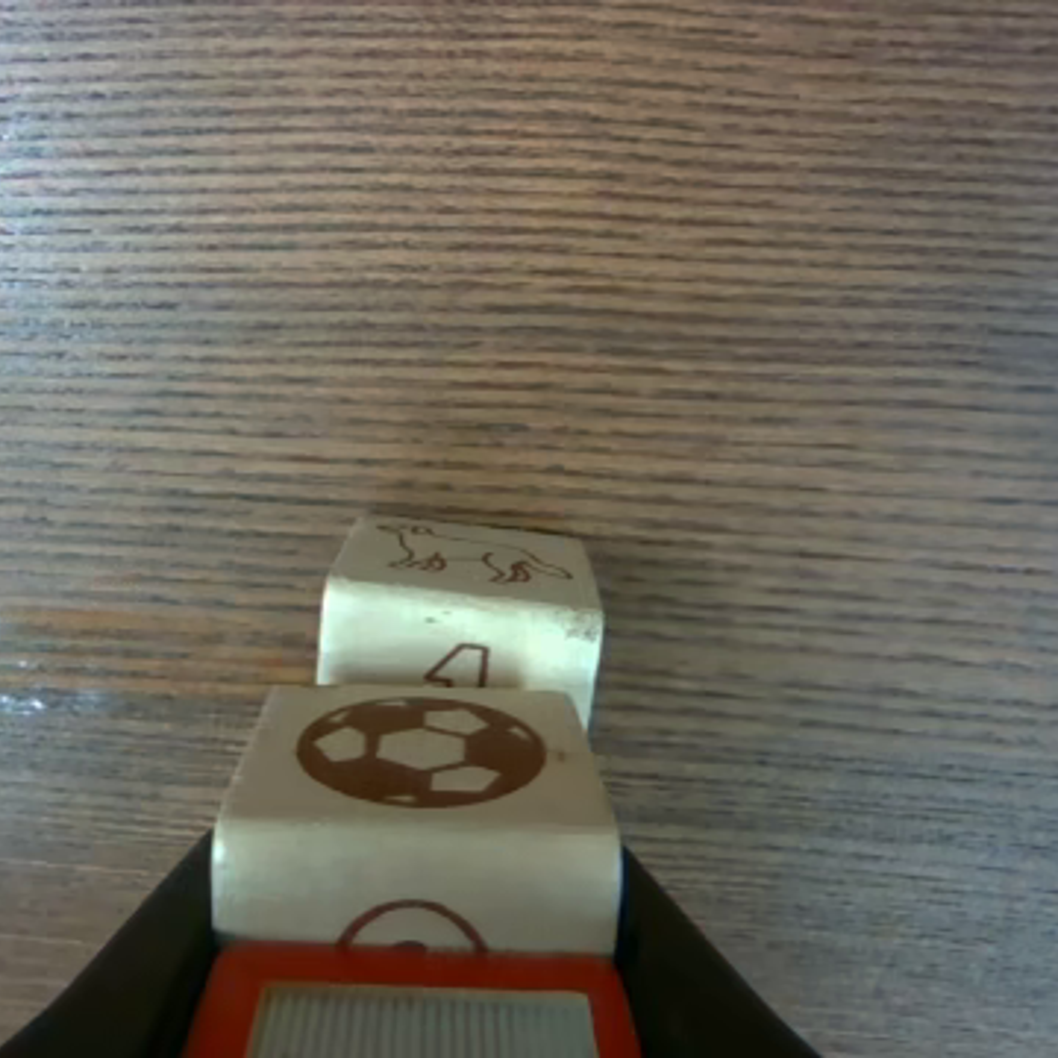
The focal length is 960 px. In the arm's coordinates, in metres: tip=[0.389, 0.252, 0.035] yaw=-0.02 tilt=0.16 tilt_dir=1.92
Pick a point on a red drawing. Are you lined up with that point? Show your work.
Red drawing: pixel (433, 548)
Spot straight below the gripper: (433, 681)
Error right in the picture ≈ 0.000 m
Error up in the picture ≈ 0.025 m
Picture right, in the arm's axes = (cos(yaw), sin(yaw)) = (cos(-0.02), sin(-0.02)) = (1.000, -0.020)
Picture up, in the arm's axes = (-sin(yaw), cos(yaw)) = (0.020, 1.000)
Move = error right × picture right + error up × picture up = 0.000 × (1.000, -0.020) + 0.025 × (0.020, 1.000) = (0.001, 0.025) m
Target = tip + move = (0.389, 0.252) + (0.001, 0.025) = (0.390, 0.277) m
Length of the move = √(0.001² + 0.025²) = 0.025 m
Lined up (within 0.02 m)? 0.025 ≥ 0.02, so no
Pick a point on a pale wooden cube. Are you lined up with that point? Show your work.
Pale wooden cube: pixel (412, 833)
Spot straight below the gripper: (433, 681)
Error right in the picture ≈ 0.001 m
Error up in the picture ≈ 0.017 m (as if seen from straight overhead; perspective puts the point's pixel below the landing spot)
Picture right, in the arm's axes = (cos(yaw), sin(yaw)) = (cos(-0.02), sin(-0.02)) = (1.000, -0.020)
Picture up, in the arm's axes = (-sin(yaw), cos(yaw)) = (0.020, 1.000)
Move = error right × picture right + error up × picture up = 0.001 × (1.000, -0.020) + 0.017 × (0.020, 1.000) = (0.001, 0.017) m
Target = tip + move = (0.389, 0.252) + (0.001, 0.017) = (0.390, 0.269) m
Length of the move = √(0.001² + 0.017²) = 0.017 m
Lined up (within 0.02 m)? 0.017 < 0.02, so yes
